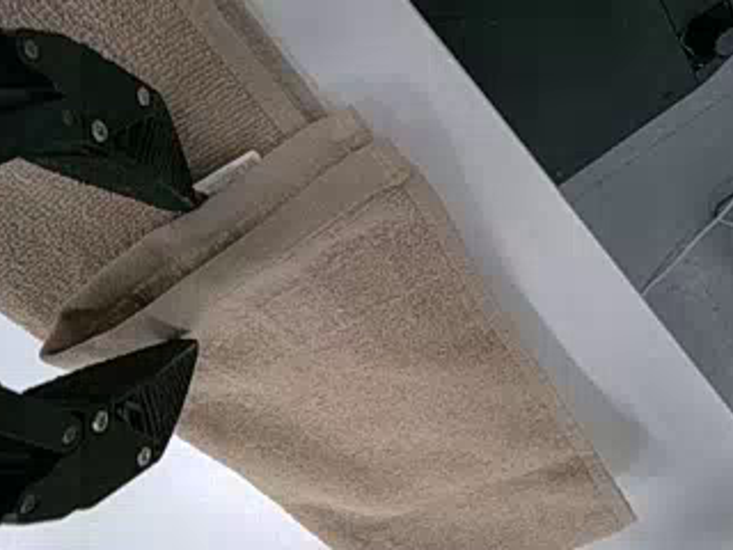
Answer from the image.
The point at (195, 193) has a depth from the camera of 191 millimetres.
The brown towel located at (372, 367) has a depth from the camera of 238 millimetres.
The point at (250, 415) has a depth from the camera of 256 millimetres.
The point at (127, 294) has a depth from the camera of 208 millimetres.
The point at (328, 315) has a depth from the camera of 219 millimetres.
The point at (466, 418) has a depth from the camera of 264 millimetres.
